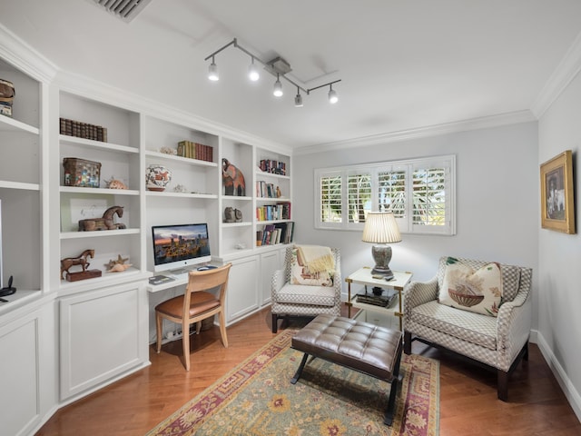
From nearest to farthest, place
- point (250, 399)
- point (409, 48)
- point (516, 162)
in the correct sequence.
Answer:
point (409, 48) → point (250, 399) → point (516, 162)

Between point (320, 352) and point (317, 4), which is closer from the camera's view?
point (317, 4)

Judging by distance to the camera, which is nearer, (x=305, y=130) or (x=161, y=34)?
(x=161, y=34)

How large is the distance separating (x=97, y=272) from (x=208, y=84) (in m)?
1.71

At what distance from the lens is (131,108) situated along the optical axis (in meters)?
2.26

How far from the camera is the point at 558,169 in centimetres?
202

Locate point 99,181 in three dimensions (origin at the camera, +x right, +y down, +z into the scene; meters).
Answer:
(-1.58, -0.30, 2.18)

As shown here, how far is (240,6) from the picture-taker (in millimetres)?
1271

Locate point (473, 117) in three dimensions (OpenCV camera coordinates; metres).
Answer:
(1.95, -1.07, 2.80)

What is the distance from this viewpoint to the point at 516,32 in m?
1.45

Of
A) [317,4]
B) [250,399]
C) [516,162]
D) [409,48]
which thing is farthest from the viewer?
[516,162]

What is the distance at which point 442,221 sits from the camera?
10.2 feet

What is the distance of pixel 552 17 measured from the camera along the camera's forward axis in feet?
4.40

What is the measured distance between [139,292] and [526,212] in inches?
150

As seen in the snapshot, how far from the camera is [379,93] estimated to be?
2193 mm

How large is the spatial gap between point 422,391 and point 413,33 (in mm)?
2413

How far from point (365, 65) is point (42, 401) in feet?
9.99

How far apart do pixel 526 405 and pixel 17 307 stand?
3.35 meters

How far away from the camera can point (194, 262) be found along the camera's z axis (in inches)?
112

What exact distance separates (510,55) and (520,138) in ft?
4.66

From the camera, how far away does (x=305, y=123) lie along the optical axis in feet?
9.66

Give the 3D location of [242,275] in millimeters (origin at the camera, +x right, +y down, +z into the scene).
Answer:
(-599, 725, 3316)

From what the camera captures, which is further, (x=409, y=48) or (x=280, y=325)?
(x=280, y=325)
